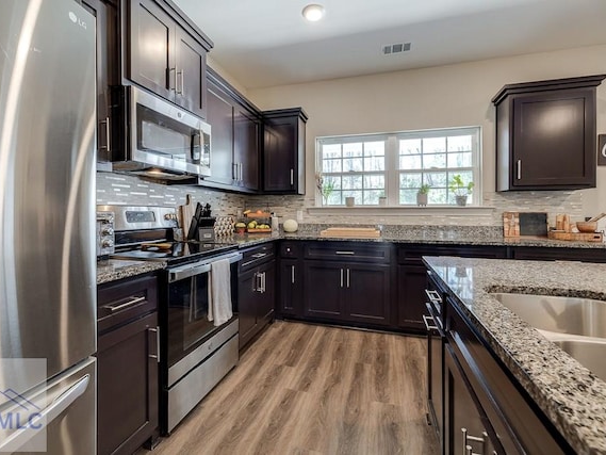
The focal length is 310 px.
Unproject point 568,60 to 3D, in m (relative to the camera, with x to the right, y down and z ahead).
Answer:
(2.64, -1.67, 3.22)

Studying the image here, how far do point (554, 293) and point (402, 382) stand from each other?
4.48 ft

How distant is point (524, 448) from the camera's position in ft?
1.96

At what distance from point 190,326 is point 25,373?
984mm

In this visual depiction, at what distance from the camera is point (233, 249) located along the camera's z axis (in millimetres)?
2334

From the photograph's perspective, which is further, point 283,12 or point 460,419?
point 283,12

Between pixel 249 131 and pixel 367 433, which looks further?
pixel 249 131

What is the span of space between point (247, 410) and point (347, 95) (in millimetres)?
3413

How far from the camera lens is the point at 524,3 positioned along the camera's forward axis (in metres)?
2.47

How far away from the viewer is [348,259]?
3148 mm

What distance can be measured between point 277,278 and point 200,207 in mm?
1179

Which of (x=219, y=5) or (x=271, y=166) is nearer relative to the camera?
(x=219, y=5)

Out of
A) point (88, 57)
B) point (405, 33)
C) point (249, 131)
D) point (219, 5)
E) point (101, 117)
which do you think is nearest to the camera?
point (88, 57)

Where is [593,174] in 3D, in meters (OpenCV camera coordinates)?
(2.62, -0.48, 2.92)

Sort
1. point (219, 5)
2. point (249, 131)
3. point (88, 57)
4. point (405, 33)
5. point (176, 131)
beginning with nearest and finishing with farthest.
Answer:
point (88, 57)
point (176, 131)
point (219, 5)
point (405, 33)
point (249, 131)

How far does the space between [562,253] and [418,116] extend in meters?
1.92

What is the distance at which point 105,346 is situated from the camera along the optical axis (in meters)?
1.23

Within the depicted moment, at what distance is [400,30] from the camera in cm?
279

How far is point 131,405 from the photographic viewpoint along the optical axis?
1.38m

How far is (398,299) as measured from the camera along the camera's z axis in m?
3.03

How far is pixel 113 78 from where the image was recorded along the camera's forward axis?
160cm

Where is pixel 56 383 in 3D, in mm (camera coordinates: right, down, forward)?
(-754, 476, 921)

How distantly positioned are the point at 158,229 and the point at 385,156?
265cm
